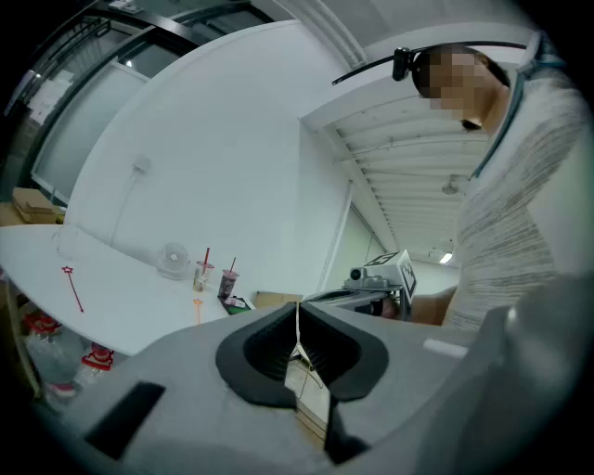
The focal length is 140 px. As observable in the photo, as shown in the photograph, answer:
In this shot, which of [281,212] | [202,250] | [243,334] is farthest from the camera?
[281,212]

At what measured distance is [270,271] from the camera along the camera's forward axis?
1.19 metres

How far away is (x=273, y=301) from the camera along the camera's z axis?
1.19m

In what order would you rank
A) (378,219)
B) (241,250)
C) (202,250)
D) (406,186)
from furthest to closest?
(378,219)
(406,186)
(241,250)
(202,250)

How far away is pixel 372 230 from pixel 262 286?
2906 millimetres

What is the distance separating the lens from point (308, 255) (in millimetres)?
1496

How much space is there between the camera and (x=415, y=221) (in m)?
2.44

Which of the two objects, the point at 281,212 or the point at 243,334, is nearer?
the point at 243,334

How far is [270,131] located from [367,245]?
2.91 meters

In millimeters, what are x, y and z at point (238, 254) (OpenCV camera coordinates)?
(-432, 145, 983)

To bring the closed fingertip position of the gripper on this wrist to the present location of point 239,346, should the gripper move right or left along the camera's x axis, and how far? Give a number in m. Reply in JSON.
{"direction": "left", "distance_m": 0.034}

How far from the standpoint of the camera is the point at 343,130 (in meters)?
1.40

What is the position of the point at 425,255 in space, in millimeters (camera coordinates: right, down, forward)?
(3797, 610, 3288)

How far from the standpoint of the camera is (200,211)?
778 mm

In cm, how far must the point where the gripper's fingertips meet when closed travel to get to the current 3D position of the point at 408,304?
15.0

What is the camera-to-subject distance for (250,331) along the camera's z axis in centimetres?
6.4

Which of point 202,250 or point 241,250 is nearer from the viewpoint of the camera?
point 202,250

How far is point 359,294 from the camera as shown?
164 mm

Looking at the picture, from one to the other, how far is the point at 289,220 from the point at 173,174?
940mm

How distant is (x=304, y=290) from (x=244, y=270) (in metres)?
0.79

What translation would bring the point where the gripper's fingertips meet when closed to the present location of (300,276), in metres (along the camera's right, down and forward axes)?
(0.020, 0.380, 1.337)

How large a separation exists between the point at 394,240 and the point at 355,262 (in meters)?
1.97

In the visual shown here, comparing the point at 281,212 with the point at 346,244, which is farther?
the point at 346,244

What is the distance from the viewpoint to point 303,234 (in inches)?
55.17

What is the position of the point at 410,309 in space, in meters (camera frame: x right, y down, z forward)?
(0.152, 0.100, 0.145)

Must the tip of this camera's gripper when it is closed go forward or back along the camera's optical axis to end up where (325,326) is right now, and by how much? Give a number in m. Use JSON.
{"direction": "back", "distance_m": 0.036}

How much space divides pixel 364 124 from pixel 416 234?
2999 millimetres
